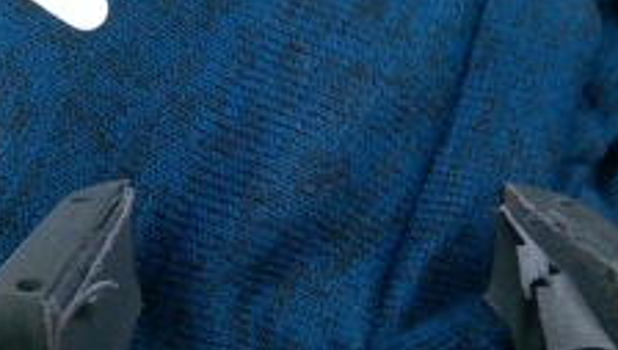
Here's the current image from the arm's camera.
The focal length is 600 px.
### What's nearer the camera in this picture, the surface at column 464, row 337 or the surface at column 100, row 340?
surface at column 100, row 340

### Does the camera see the surface at column 611, row 191 at a greater distance than the surface at column 213, row 276?
yep

### Of the surface at column 86, row 152 and the surface at column 616, row 62, which lies nearer to the camera?
surface at column 86, row 152

